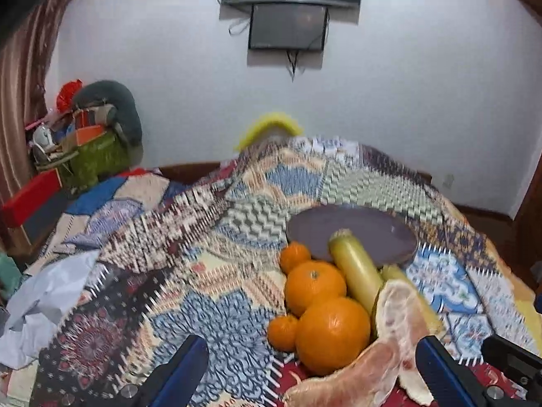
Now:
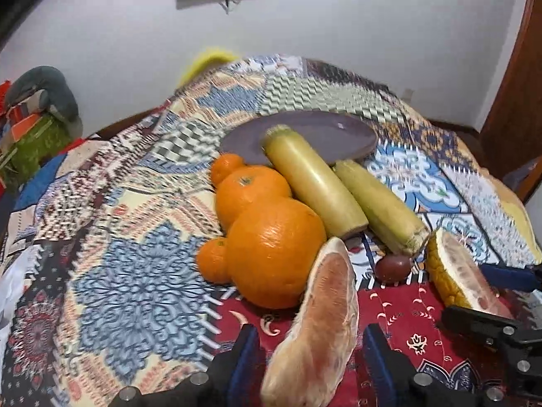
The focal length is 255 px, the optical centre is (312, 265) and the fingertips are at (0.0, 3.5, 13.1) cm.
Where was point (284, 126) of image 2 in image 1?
[347, 232]
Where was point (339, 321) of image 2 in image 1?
[367, 387]
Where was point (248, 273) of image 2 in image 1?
[313, 349]
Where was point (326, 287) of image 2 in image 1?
[368, 363]
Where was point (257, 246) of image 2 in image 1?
[323, 332]
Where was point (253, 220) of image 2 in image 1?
[322, 311]
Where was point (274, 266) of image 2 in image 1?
[334, 348]
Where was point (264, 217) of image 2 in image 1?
[331, 311]
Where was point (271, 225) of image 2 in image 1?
[335, 318]
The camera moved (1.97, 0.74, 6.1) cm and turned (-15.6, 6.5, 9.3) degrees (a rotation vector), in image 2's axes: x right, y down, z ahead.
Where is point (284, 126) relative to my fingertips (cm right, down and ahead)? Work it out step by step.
In image 1: (347, 232)
Lens distortion: too large to triangulate
Depth: about 19.8 cm
Right of the camera: about -2.4 cm
Down from the camera: about -12.1 cm
Offset = (right, down, depth) - fingertips = (-2.4, -12.1, 19.8) - (0.0, 3.5, 13.1) = (-2.4, -15.6, 6.7) cm
Between the fingers? no
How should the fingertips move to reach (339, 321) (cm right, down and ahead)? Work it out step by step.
In image 1: (367, 387)
Lens distortion: too large to triangulate
Depth: about 13.0 cm
Right of the camera = (x - centre x) * depth / focal length = (339 - 312) * 13.0 / 255 = 1.4 cm
Down from the camera = (y - centre y) * depth / focal length = (321 - 265) * 13.0 / 255 = 2.9 cm
Offset = (right, down, depth) - fingertips = (1.4, 2.9, 13.0) - (0.0, 3.5, 13.1) = (1.4, -0.6, -0.1) cm
Between the fingers? yes
